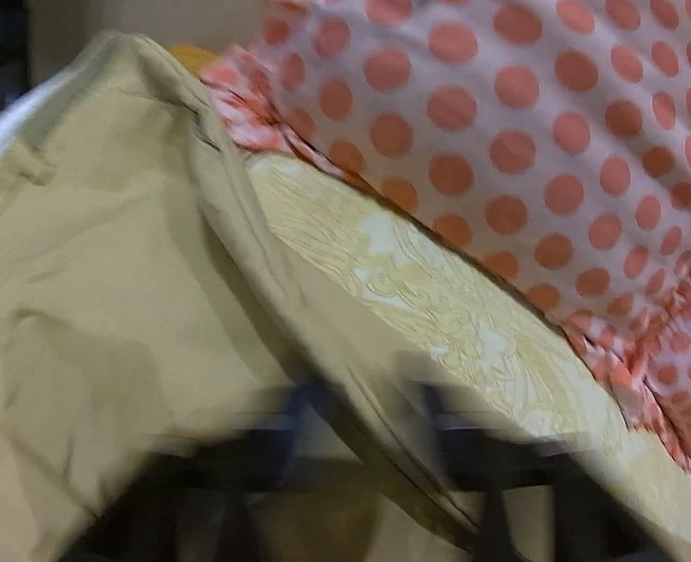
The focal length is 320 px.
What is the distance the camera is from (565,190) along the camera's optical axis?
0.515ft

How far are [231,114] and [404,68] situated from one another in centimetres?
13.2

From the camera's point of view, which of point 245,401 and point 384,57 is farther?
point 384,57

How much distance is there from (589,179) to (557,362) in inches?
5.42

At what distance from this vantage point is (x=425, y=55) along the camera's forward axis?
0.461 feet

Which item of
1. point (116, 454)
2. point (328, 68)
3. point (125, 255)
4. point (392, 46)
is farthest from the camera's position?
point (328, 68)

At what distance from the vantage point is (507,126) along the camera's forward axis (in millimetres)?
149

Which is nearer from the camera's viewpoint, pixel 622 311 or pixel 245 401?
pixel 245 401

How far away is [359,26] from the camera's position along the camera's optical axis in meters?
0.141

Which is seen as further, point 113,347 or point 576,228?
point 576,228

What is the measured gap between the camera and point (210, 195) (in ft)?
0.457

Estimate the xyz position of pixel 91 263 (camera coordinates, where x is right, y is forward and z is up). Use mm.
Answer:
(-111, 106, 8)

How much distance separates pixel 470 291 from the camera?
0.659 feet

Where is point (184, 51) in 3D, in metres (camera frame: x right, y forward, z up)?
(-0.182, 0.250, 0.250)

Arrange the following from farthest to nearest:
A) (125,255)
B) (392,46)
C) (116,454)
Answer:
(392,46) → (125,255) → (116,454)

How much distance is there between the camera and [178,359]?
10.4cm

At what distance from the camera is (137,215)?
12.7 centimetres

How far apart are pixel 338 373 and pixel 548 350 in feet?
0.595

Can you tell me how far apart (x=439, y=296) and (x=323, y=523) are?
14.2 centimetres

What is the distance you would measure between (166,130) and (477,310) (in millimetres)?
222

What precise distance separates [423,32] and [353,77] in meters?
0.050

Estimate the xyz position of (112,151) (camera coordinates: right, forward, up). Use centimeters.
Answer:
(-13.0, 13.1, 7.1)

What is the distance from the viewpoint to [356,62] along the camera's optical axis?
15.4cm
